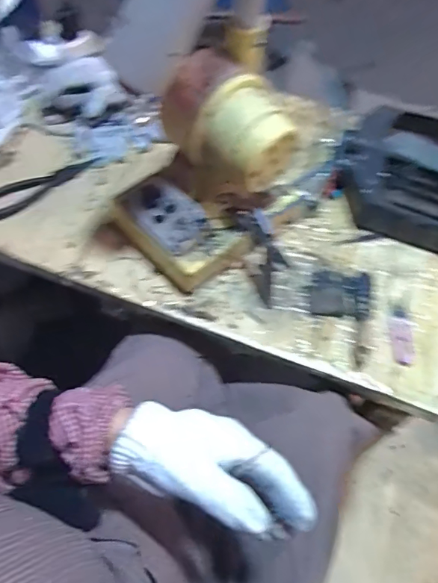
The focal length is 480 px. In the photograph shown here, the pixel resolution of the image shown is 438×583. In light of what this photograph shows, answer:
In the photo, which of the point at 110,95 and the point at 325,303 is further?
the point at 110,95

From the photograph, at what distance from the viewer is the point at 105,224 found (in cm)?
69.6

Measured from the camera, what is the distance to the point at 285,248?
69.8cm

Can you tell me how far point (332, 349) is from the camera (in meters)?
0.622

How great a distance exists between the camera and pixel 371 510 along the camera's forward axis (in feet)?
3.271

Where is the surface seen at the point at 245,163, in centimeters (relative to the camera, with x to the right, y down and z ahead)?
(3.0, -14.5, 54.6)

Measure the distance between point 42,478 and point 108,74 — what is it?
0.655 meters

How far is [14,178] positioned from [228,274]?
35.4 cm

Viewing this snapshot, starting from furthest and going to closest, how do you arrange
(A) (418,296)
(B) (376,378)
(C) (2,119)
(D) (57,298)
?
1. (D) (57,298)
2. (C) (2,119)
3. (A) (418,296)
4. (B) (376,378)

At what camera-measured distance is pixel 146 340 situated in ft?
2.236

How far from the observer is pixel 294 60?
1.622 meters

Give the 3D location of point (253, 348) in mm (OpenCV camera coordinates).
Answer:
(45, 75, 623)

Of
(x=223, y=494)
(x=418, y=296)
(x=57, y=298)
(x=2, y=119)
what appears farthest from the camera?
(x=57, y=298)

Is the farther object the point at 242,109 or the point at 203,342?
the point at 203,342

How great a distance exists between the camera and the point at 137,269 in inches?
26.23

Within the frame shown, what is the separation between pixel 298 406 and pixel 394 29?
5.669 feet

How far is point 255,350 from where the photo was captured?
2.043 ft

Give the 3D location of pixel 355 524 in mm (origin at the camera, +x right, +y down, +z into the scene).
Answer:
(287, 491, 993)

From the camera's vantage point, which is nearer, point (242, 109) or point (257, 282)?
point (242, 109)

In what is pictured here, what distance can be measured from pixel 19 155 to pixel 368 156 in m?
0.532

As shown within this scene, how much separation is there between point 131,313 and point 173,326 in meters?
0.064

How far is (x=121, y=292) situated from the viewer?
646 millimetres

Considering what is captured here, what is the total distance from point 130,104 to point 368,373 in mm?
558
